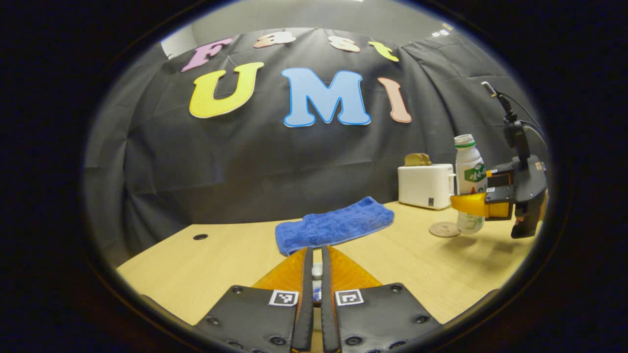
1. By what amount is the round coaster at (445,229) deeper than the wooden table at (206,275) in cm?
8.4
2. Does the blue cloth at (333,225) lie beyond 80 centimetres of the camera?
No.
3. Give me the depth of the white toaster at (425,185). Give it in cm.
46.4
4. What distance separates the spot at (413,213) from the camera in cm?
46.5
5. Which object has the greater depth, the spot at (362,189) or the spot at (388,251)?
spot at (362,189)
